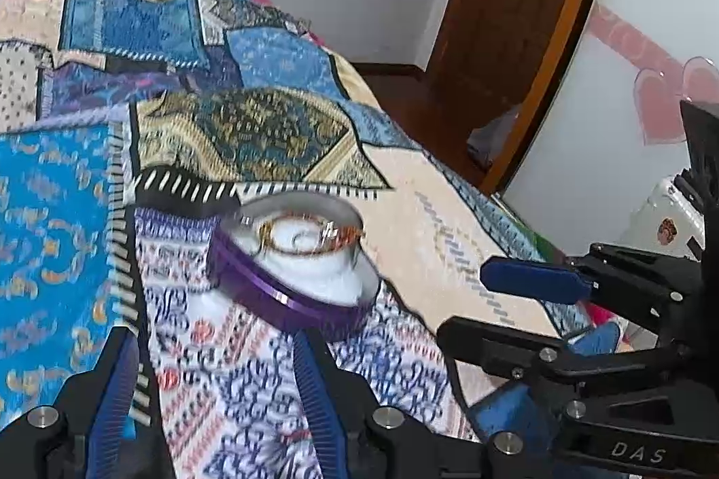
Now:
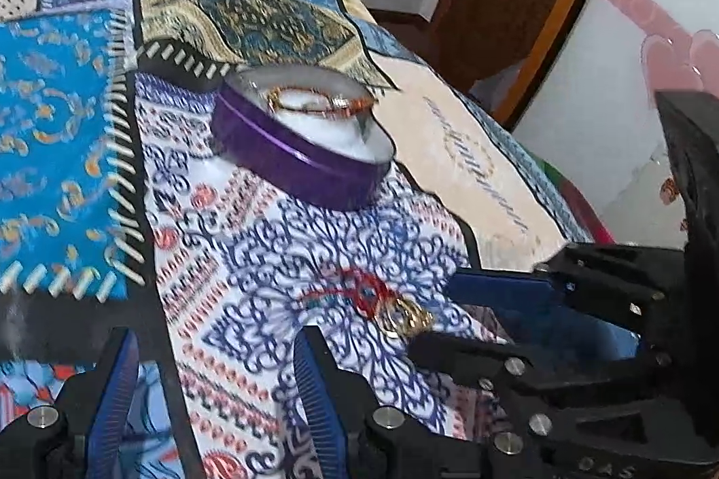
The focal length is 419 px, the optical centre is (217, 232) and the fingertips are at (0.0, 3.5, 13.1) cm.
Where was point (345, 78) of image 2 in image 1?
[336, 196]
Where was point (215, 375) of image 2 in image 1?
out of view
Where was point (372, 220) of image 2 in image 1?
[358, 350]
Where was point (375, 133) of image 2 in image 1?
[362, 262]
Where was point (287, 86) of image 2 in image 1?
[279, 216]
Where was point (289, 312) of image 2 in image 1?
[278, 445]
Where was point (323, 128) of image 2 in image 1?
[312, 263]
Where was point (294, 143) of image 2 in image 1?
[283, 289]
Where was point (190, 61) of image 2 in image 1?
[186, 187]
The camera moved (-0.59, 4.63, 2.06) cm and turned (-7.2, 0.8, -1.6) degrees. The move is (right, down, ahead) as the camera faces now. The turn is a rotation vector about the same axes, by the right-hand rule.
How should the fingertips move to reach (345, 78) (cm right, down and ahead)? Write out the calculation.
Match in image 1: (336, 196)
Lens distortion: too large to triangulate
Depth ≈ 24.8 cm
Right of the camera ≈ 8.3 cm
Down from the camera ≈ -10.0 cm
Offset = (right, down, depth) − fingertips = (8.3, -10.0, 24.8) − (0.0, 3.5, 13.1) = (8.3, -13.5, 11.7) cm
Between the fingers? no
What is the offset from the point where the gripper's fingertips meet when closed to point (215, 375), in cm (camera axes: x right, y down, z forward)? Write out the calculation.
Match in image 1: out of view, so can't triangulate
Depth ≈ 15.6 cm
Right of the camera ≈ -0.1 cm
Down from the camera ≈ 5.5 cm
Offset = (right, down, depth) − fingertips = (-0.1, 5.5, 15.6) − (0.0, 3.5, 13.1) = (-0.1, 2.0, 2.5) cm
Between the fingers? no
